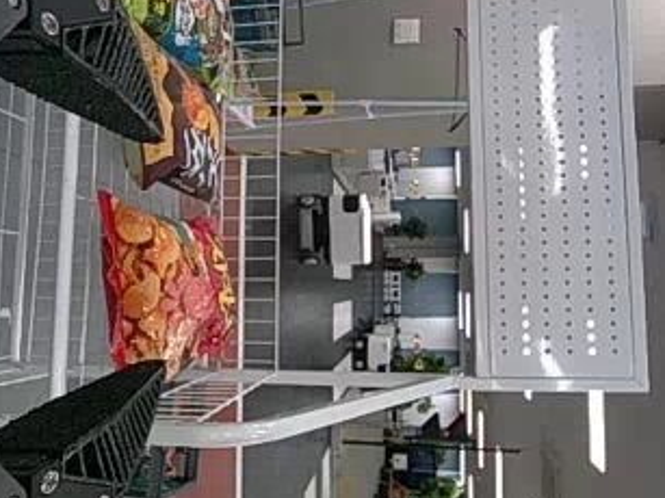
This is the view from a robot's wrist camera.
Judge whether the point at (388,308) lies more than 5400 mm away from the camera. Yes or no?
yes

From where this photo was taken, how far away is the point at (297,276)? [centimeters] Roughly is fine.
534 cm

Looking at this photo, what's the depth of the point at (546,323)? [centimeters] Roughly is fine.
56 cm

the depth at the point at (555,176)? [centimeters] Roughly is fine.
57 cm

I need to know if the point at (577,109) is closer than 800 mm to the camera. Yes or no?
yes

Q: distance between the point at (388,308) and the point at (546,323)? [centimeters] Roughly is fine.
1238 cm

